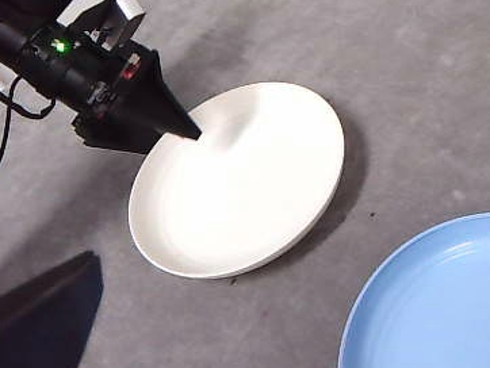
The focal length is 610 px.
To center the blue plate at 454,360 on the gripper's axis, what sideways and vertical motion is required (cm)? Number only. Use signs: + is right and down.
+8.0, +20.4
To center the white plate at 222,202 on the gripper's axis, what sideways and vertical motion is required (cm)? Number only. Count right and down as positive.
-9.0, +18.6
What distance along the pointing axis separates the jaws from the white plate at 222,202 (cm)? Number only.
36.8
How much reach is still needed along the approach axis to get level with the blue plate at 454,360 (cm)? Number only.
19.7
